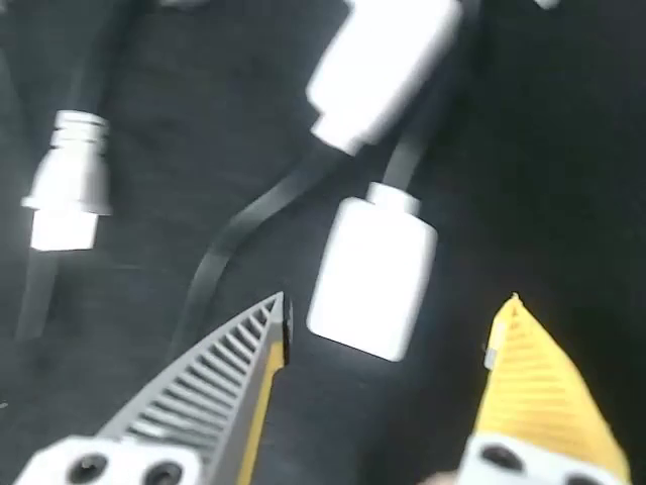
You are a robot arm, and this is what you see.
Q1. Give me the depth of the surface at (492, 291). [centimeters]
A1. 17.5

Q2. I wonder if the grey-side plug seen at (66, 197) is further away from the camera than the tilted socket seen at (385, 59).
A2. yes

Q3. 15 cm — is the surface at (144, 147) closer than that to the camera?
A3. no

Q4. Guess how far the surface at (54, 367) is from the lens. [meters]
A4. 0.197

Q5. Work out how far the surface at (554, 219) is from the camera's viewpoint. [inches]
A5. 6.7

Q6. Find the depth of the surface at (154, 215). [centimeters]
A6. 18.8

